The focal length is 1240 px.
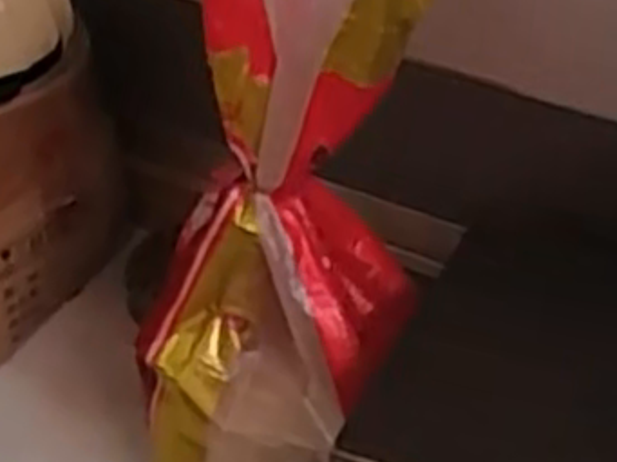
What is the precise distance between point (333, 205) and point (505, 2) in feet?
0.840

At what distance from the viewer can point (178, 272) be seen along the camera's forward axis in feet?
3.877

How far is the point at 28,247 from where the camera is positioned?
1342 mm

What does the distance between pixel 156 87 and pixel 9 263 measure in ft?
1.035

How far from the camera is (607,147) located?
3.846ft

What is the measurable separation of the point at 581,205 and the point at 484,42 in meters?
0.188

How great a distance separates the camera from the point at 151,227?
1.550m

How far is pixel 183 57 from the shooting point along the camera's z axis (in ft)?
4.815

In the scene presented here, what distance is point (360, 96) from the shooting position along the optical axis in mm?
1016

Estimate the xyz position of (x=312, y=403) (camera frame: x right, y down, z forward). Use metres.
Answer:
(0.003, 0.156, 1.129)

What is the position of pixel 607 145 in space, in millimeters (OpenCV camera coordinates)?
(281, -80, 1170)

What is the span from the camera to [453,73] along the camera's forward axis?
122.2 cm

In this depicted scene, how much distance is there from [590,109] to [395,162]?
0.758ft

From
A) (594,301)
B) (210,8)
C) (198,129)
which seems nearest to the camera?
(210,8)

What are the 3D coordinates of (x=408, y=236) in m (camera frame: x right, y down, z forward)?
(0.108, 0.006, 1.348)

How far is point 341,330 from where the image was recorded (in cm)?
110.6

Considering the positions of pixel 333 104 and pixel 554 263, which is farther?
pixel 554 263

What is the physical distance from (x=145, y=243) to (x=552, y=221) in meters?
0.503

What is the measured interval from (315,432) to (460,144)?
0.341 metres

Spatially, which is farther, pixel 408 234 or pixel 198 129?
pixel 198 129

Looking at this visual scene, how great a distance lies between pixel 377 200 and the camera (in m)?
1.345

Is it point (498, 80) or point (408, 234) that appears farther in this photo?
point (408, 234)

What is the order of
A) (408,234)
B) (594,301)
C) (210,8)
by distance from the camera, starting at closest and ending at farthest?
(210,8) < (594,301) < (408,234)
